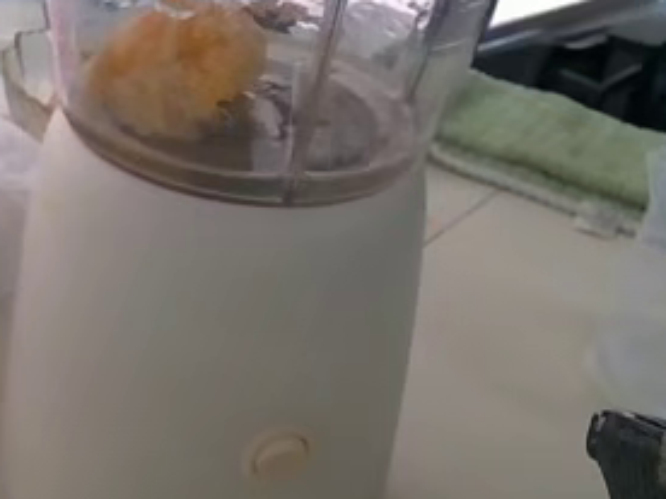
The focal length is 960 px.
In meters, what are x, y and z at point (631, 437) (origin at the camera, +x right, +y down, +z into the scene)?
(0.030, 0.019, 0.101)

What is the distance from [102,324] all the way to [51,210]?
1.33 inches

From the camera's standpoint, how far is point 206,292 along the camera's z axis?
0.802ft

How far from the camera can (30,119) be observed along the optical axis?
51.4cm

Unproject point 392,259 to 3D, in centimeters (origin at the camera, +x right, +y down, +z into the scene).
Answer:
(1.5, 0.3, 26.7)

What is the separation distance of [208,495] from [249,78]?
0.116 m

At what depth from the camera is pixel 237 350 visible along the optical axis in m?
0.251

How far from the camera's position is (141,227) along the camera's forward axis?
0.242 m

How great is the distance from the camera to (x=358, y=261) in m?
0.258

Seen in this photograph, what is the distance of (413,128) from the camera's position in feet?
0.838

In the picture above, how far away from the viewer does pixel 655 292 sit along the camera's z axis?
0.471 metres

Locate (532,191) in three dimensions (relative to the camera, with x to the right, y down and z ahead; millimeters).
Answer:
(121, -34, 629)

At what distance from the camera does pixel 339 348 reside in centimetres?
26.3

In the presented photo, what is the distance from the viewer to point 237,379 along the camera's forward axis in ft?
0.833
